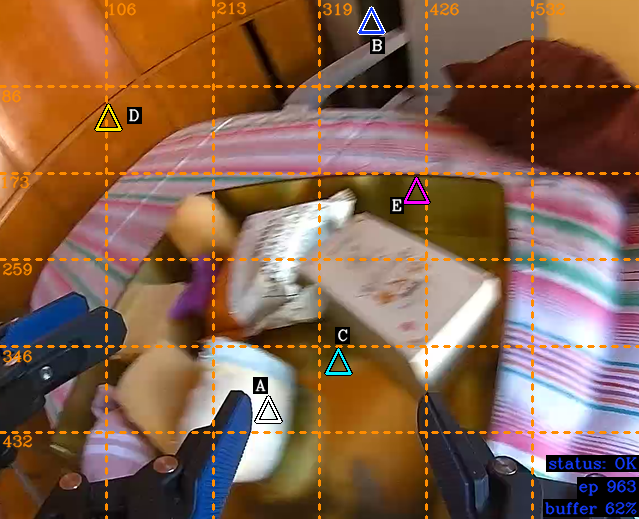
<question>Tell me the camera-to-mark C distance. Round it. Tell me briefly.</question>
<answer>Roughly 21 cm.</answer>
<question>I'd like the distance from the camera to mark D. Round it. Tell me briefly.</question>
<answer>I'd say 71 cm.</answer>
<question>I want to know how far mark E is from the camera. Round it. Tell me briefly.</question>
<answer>It's 22 cm away.</answer>
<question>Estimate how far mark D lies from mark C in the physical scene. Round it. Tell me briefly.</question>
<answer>They're about 88 cm apart.</answer>
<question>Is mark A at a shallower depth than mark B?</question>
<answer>yes</answer>
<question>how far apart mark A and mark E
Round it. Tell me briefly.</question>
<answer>Roughly 16 cm.</answer>
